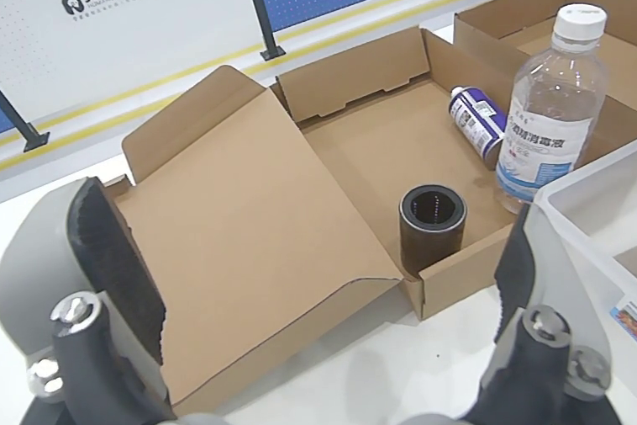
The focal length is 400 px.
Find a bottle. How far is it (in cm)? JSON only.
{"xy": [559, 92], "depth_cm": 28.1}
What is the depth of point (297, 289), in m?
0.308
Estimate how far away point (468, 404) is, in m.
0.277
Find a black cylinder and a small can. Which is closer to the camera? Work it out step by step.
Black cylinder: pixel (432, 210), depth ≈ 33.1 cm
Small can: pixel (473, 111), depth ≈ 42.5 cm
Comparison: 33.1 < 42.5
Closer: black cylinder
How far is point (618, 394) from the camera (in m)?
0.264
